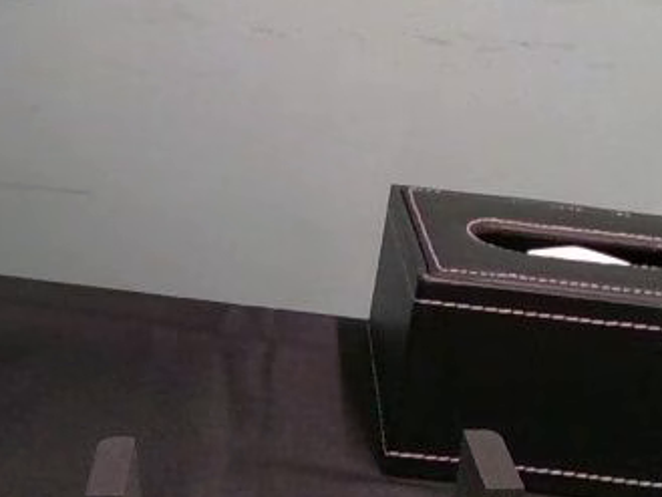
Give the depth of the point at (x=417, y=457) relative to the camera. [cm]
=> 35
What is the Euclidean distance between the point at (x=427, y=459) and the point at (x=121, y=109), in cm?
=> 51
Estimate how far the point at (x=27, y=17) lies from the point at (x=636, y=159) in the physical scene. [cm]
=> 59
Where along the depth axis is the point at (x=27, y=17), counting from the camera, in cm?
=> 69
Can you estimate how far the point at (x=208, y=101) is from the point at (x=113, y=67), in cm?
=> 9
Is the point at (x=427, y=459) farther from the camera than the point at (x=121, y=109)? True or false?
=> False
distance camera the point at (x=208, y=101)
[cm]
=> 74
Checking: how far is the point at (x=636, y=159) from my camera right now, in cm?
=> 79
